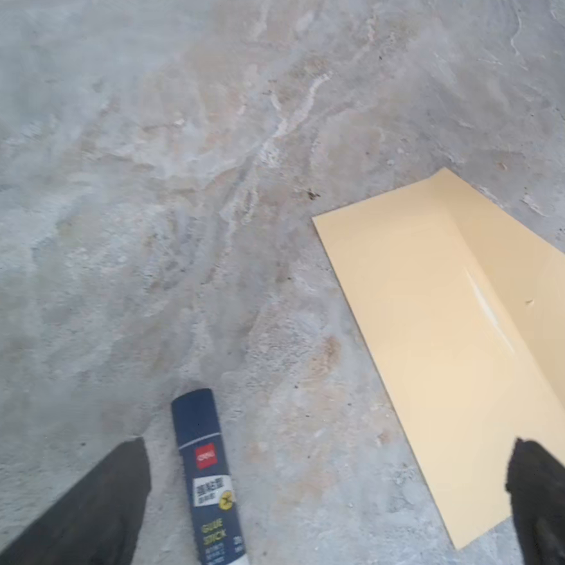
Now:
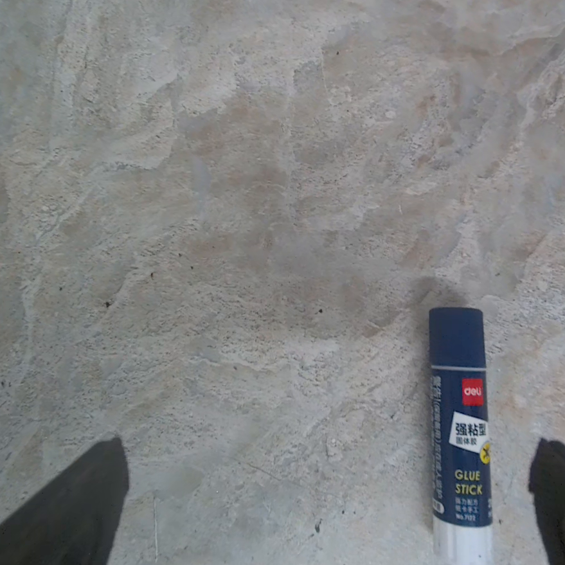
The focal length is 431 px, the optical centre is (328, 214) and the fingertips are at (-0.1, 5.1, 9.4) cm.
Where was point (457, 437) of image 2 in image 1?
[199, 498]
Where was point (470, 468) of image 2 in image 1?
[212, 519]
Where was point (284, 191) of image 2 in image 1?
[35, 353]
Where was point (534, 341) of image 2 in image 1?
[265, 394]
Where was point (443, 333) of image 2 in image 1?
[180, 417]
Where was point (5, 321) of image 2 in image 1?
out of view
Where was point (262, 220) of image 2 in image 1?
[17, 386]
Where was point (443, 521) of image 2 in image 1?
out of view
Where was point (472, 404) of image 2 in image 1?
[207, 466]
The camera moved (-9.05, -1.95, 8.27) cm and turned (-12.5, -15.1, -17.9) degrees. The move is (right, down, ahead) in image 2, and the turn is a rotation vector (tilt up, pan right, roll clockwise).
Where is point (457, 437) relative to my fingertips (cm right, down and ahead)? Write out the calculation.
Same point in image 1: (199, 498)
Lens distortion: small
Without the rotation = (199, 498) rotated by (12.5, 15.1, 17.9) degrees = (267, 340)
Shift in x = 267 - 457 = -190 px
Pixels from centre = 267 - 328 = -61 px
Depth = (focal length * move right - pixels from centre * move ahead) / shift = (431 * (-9.05) - (-61) * 8.27) / (-190) = (-3900.55 - (-504.47)) / (-190) = -3396.08 / (-190) = 17.9 cm
Right of the camera: about 5.4 cm
Down from the camera: about 8.6 cm
From the fingertips = (right, down, depth) - fingertips = (5.4, 8.6, 17.9) - (-0.1, 5.1, 9.4) = (5.5, 3.5, 8.5) cm
Between the fingers? no
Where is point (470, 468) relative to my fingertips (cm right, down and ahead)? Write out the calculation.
Same point in image 1: (212, 519)
Lens distortion: small
Without the rotation = (212, 519) rotated by (12.5, 15.1, 17.9) degrees = (272, 360)
Shift in x = 272 - 470 = -198 px
Pixels from centre = 272 - 328 = -56 px
Depth = (focal length * move right - pixels from centre * move ahead) / shift = (431 * (-9.05) - (-56) * 8.27) / (-198) = (-3900.55 - (-463.12)) / (-198) = -3437.43 / (-198) = 17.4 cm
Right of the camera: about 5.8 cm
Down from the camera: about 9.6 cm
From the fingertips = (right, down, depth) - fingertips = (5.8, 9.6, 17.4) - (-0.1, 5.1, 9.4) = (5.9, 4.5, 8.0) cm
Between the fingers? no
